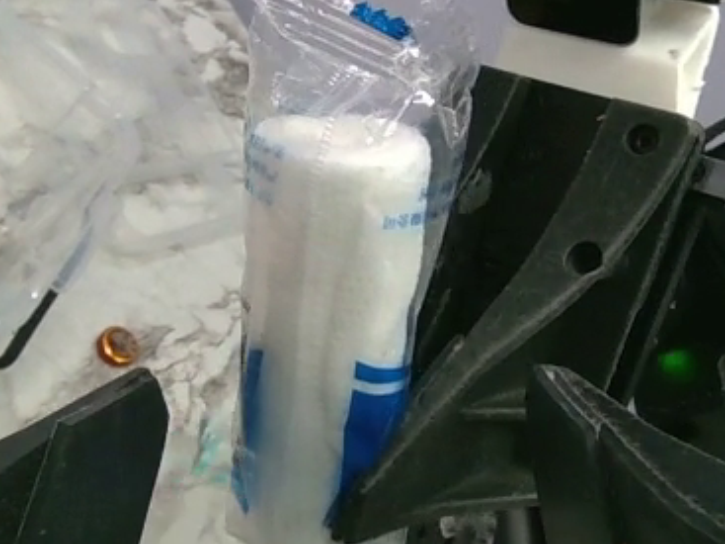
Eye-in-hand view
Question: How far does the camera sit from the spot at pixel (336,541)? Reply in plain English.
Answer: 15.1 cm from the camera.

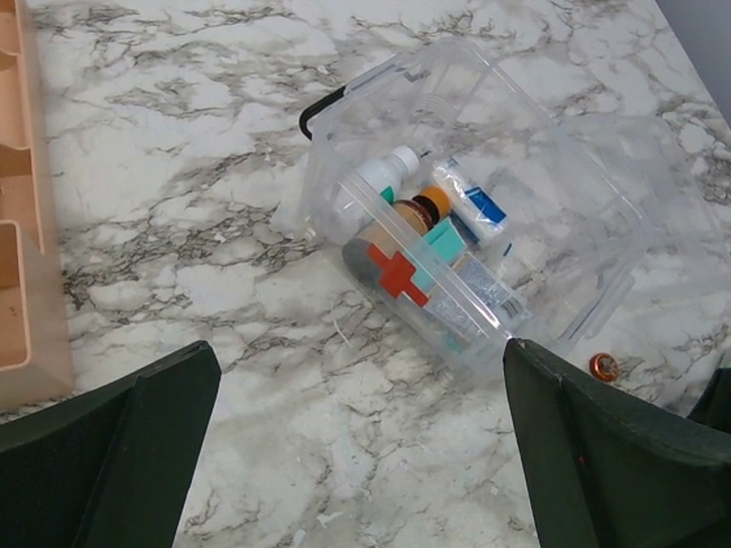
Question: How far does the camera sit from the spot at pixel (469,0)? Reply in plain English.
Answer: 59.3 cm from the camera.

